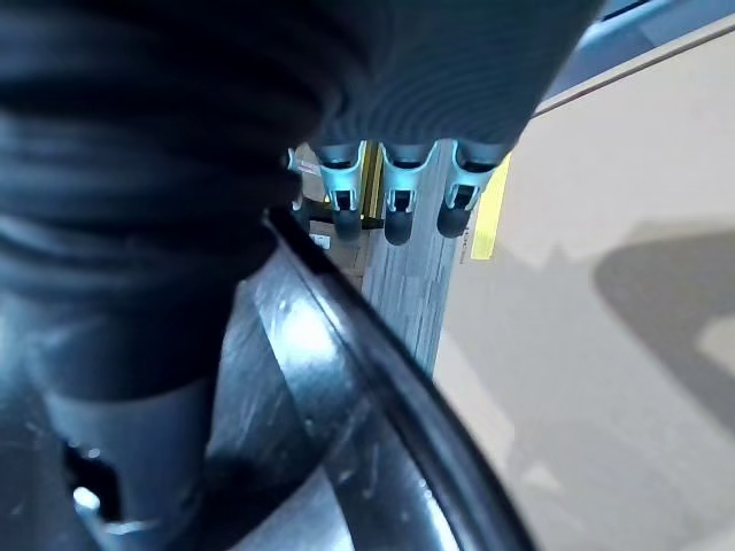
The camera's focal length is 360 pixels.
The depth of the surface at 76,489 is 7cm.
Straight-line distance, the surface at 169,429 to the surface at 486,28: 9cm.
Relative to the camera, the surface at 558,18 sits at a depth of 7cm.
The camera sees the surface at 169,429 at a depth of 7cm.
